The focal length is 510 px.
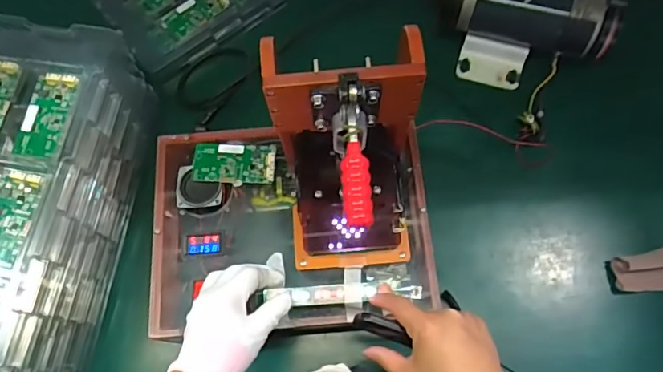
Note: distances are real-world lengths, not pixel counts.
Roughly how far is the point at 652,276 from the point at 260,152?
1.576 ft

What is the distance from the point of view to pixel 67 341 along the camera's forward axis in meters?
0.541

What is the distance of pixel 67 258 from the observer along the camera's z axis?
20.63 inches

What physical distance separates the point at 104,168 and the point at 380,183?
1.013ft

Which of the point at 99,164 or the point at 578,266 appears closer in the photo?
the point at 99,164

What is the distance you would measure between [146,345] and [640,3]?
79.7 cm

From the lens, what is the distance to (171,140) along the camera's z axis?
1.958ft

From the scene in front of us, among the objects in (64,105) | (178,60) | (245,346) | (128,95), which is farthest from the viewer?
(178,60)

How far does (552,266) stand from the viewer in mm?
625

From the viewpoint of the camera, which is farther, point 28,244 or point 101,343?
point 101,343

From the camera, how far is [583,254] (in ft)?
2.031

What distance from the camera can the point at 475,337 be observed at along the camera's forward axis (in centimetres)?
43.6

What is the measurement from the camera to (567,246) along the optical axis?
624mm

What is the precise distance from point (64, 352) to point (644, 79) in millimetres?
784

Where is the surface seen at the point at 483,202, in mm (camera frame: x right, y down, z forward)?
(197, 21, 658)

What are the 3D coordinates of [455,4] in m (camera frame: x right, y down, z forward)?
(0.160, -0.234, 0.652)

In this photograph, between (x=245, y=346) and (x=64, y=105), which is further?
(x=64, y=105)

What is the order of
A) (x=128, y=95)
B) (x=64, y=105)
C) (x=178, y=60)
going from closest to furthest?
(x=64, y=105) < (x=128, y=95) < (x=178, y=60)

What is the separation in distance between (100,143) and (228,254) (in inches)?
7.25

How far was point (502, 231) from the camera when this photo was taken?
648 millimetres

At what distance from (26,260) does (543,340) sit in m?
0.581

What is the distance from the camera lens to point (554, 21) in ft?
2.076

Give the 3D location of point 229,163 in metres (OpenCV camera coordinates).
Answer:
(-0.117, -0.026, 0.583)
